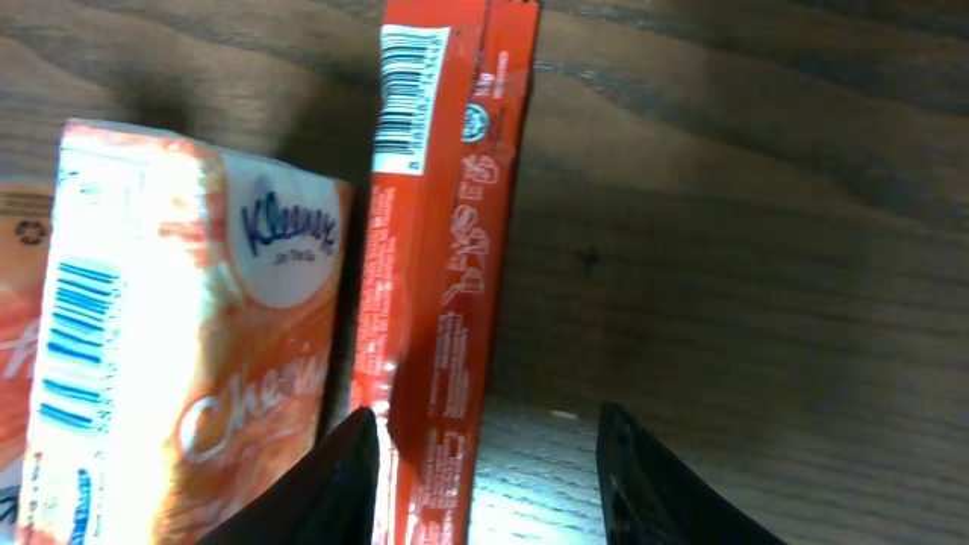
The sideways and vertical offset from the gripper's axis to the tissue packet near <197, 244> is 3.9 cm left and 4.6 cm up.
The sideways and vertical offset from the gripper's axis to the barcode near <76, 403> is 5.8 cm left and 2.5 cm up.
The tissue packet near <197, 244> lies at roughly 6.7 cm from the camera.
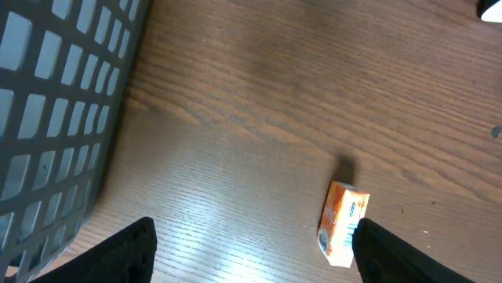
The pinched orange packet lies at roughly 24.4 cm from the camera.
